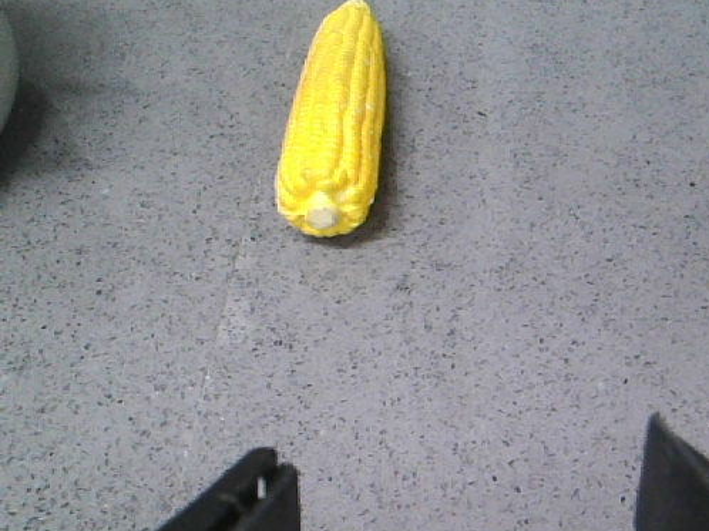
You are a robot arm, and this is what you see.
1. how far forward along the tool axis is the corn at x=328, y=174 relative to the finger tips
224 millimeters
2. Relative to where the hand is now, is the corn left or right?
left
